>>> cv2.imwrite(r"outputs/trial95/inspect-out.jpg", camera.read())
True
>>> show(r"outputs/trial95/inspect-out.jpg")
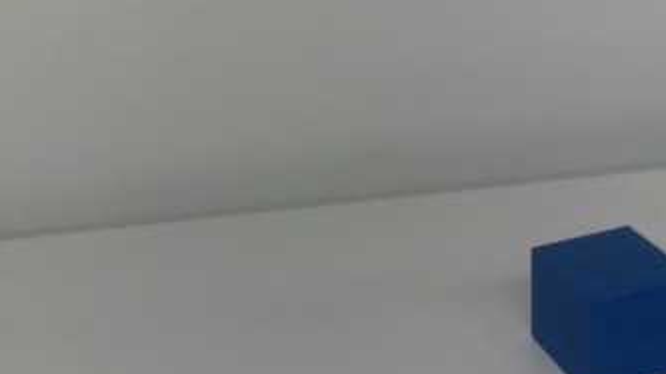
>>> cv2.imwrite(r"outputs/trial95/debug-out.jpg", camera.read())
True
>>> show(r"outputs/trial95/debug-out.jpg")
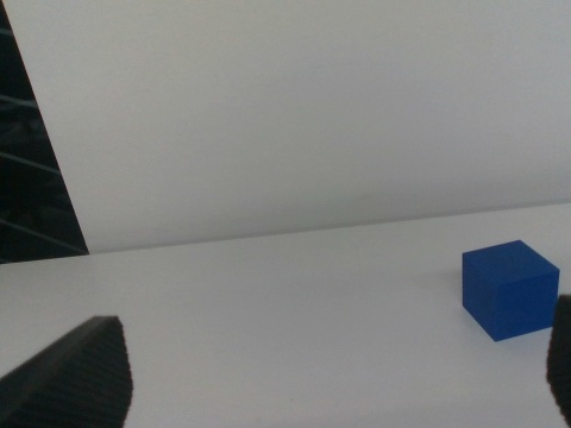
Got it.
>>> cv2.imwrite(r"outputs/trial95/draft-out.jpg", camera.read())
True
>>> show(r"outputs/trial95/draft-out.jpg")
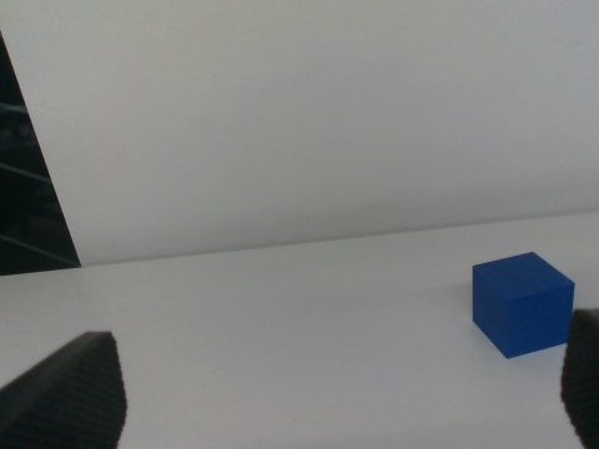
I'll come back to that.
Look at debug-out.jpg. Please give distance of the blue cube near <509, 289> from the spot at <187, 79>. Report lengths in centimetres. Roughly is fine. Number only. 38
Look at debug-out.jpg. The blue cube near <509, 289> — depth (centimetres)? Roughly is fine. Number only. 38
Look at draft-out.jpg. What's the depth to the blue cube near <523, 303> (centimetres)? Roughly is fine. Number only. 38
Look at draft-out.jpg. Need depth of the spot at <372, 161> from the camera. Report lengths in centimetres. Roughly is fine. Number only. 61
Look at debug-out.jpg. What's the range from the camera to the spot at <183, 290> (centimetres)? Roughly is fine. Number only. 52
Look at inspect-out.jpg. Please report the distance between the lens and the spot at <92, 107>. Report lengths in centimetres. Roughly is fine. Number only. 61
